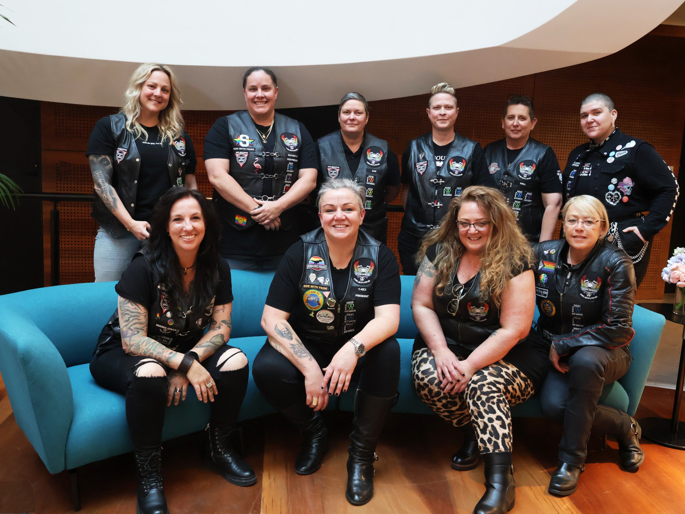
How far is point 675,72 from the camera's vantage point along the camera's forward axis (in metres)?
4.99

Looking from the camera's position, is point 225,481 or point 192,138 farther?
point 192,138

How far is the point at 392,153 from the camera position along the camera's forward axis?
3.02 m

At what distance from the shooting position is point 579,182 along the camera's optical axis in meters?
2.92

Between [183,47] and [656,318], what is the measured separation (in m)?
3.30

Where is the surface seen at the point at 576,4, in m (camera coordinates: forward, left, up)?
(2.90, -1.33, 1.44)

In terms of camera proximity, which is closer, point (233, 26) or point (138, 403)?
point (138, 403)

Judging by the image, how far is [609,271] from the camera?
7.06ft

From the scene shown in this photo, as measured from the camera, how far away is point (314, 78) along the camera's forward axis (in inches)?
145

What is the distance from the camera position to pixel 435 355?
2159 millimetres

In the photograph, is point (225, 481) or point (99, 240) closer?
point (225, 481)

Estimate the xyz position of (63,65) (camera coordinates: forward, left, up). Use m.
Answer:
(3.50, 1.92, 1.31)

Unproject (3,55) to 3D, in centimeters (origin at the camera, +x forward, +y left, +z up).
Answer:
(338, 224, 133)

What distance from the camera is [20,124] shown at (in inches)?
172

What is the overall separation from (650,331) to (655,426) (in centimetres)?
65

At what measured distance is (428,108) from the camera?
9.85ft

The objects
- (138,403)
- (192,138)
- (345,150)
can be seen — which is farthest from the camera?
(192,138)

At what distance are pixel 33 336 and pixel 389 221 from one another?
354cm

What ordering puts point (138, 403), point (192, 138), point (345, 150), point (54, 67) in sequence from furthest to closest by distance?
point (192, 138) > point (54, 67) > point (345, 150) > point (138, 403)

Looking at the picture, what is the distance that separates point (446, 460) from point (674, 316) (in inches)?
53.3

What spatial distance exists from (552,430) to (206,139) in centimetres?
234

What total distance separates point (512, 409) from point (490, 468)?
1.28 ft

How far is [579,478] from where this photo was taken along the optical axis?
214 centimetres
